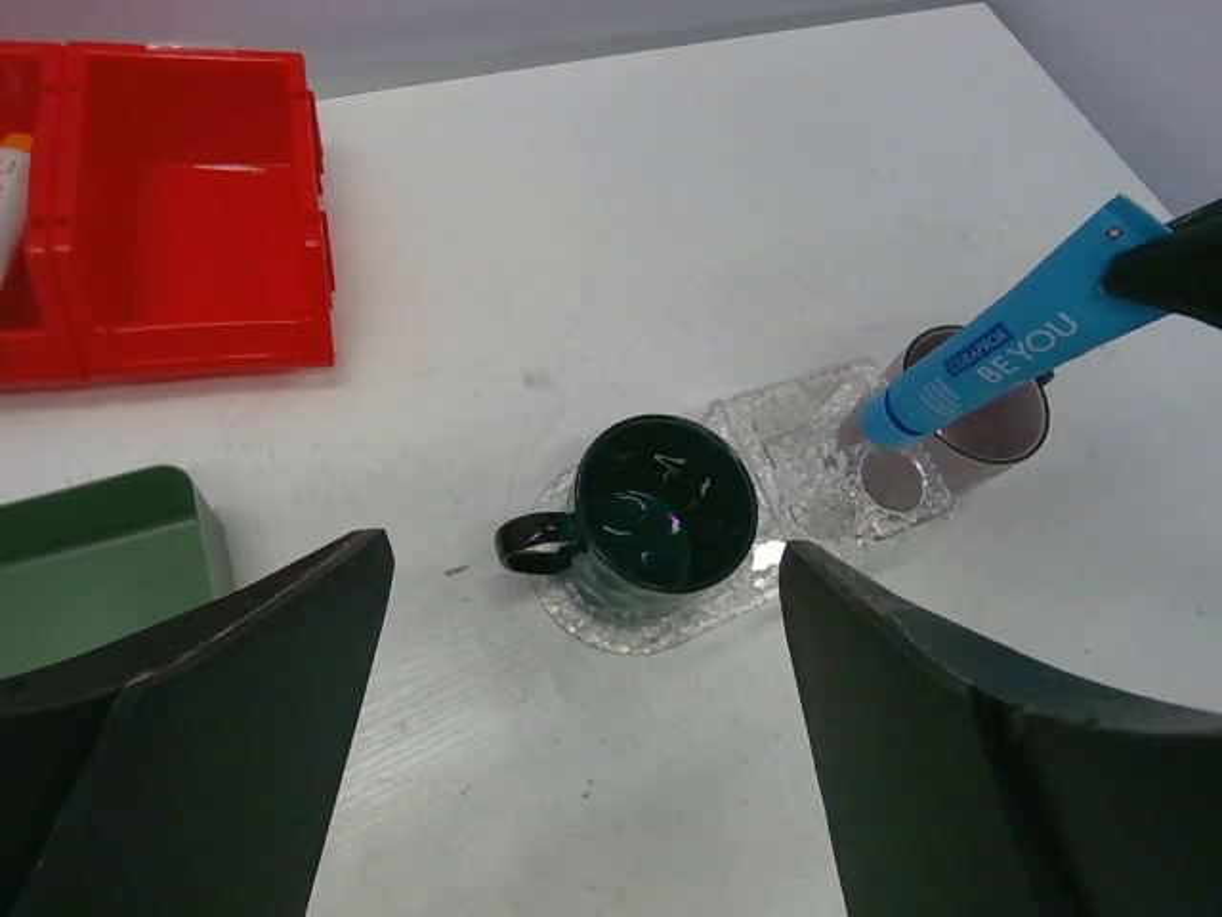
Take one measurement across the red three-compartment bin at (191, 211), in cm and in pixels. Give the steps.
True size ~ 18.5 cm
Opposite edges: (168, 48), (168, 379)
Size in the image = 379 - 48 = 331 px
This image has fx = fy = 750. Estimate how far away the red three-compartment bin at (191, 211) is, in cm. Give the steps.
Distance from the camera = focal length * true size / size in the image = 750 * 18.5 / 331 = 41.9 cm
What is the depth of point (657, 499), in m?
0.415
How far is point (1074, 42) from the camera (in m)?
0.728
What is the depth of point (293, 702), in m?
0.106
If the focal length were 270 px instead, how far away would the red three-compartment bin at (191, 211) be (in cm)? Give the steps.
Distance from the camera = focal length * true size / size in the image = 270 * 18.5 / 331 = 15.1 cm
